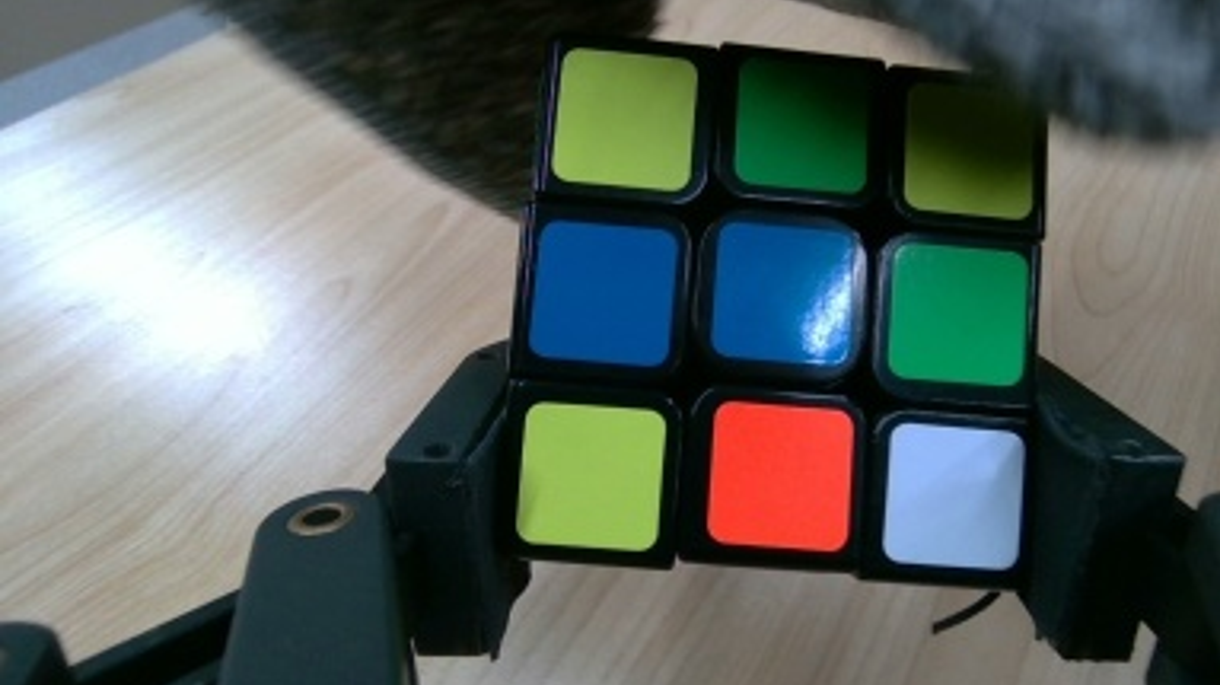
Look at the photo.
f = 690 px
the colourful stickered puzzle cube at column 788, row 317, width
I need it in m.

0.063 m

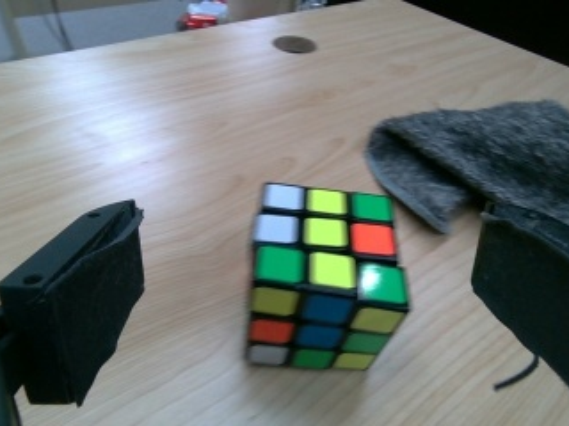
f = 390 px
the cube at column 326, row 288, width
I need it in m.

0.053 m

